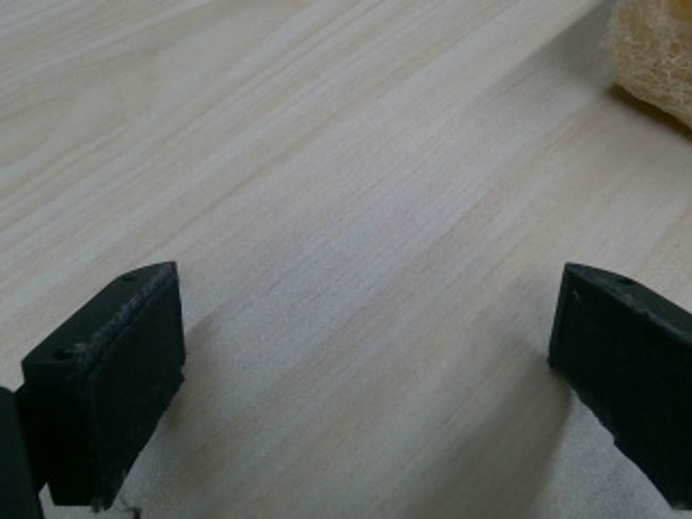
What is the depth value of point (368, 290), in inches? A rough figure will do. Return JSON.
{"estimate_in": 4}
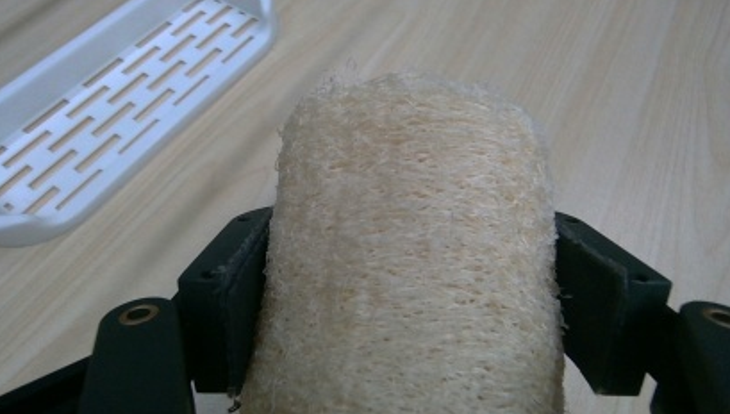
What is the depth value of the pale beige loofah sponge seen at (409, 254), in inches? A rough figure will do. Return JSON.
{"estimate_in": 2}
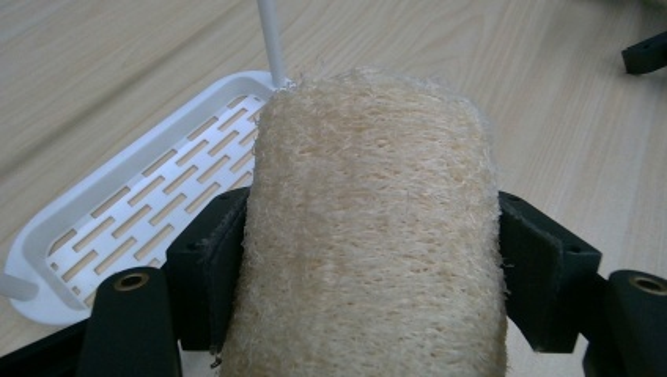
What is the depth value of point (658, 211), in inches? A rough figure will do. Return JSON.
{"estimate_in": 7}
